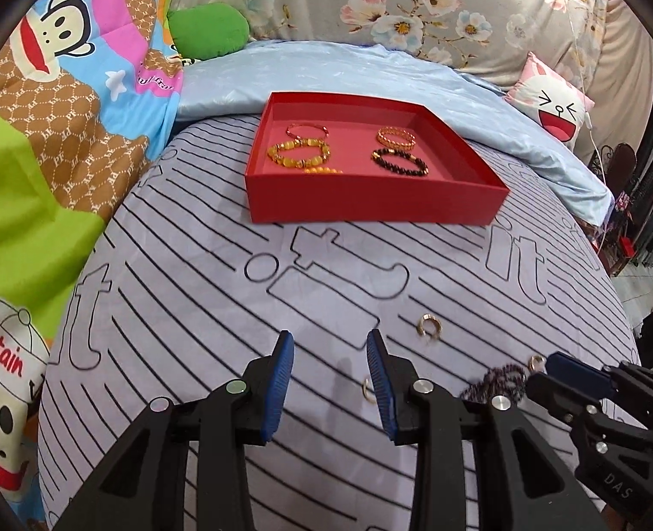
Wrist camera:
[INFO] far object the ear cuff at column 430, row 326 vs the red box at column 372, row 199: red box
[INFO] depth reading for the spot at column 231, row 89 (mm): 345
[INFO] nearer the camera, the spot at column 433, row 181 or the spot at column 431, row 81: spot at column 433, row 181
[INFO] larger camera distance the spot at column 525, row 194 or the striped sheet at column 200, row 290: spot at column 525, row 194
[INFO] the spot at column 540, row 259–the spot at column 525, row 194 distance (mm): 144
